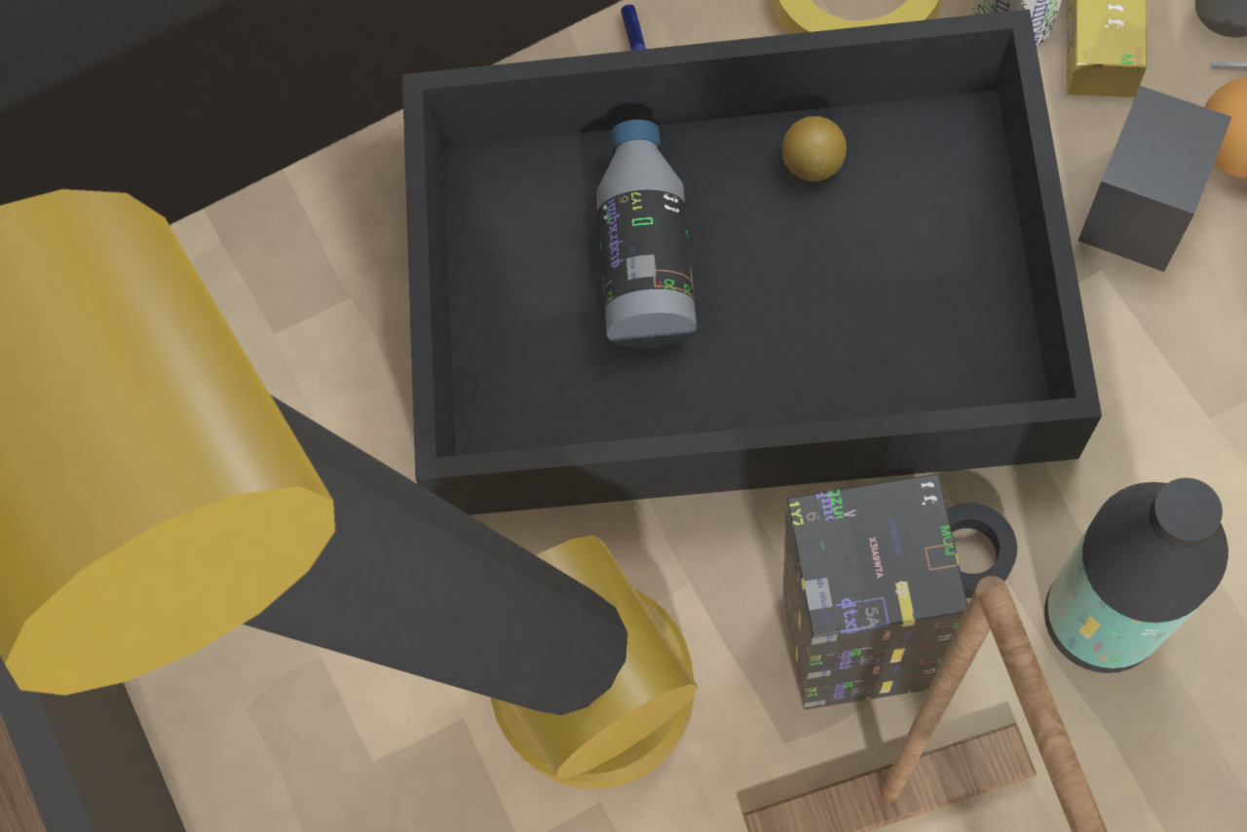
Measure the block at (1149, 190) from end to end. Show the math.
Physical span ≈ 10.0 cm
Edge pixels: (1124, 256), (1185, 101)
Span in pixels = √((1185 − 1124)² + (256 − 101)²) = 167 px
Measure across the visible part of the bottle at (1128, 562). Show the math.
Physical span ≈ 6.4 cm
Edge pixels: (1090, 524), (1185, 619)
Span in pixels = √((1185 − 1090)² + (619 − 524)²) = 134 px
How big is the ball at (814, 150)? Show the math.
Physical span ≈ 3.9 cm
Edge pixels: (814, 116), (814, 180)
Span in pixels = 180 − 116 = 64 px
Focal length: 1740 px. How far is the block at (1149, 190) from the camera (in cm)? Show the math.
Distance = focal length × physical span ÷ span in pixels = 1740 × 10.0 ÷ 167 = 104.2 cm
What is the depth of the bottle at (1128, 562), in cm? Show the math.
Distance = focal length × physical span ÷ span in pixels = 1740 × 6.4 ÷ 134 = 83.1 cm
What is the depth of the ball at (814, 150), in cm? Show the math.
Distance = focal length × physical span ÷ span in pixels = 1740 × 3.9 ÷ 64 = 106.0 cm
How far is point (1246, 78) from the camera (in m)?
1.042
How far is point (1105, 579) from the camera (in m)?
0.844
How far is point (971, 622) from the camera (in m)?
0.545
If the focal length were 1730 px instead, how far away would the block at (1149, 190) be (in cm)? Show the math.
Distance = focal length × physical span ÷ span in pixels = 1730 × 10.0 ÷ 167 = 103.6 cm
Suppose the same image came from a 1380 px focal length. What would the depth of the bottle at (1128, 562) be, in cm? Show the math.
Distance = focal length × physical span ÷ span in pixels = 1380 × 6.4 ÷ 134 = 65.9 cm
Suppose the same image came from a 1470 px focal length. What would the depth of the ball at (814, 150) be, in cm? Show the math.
Distance = focal length × physical span ÷ span in pixels = 1470 × 3.9 ÷ 64 = 89.6 cm
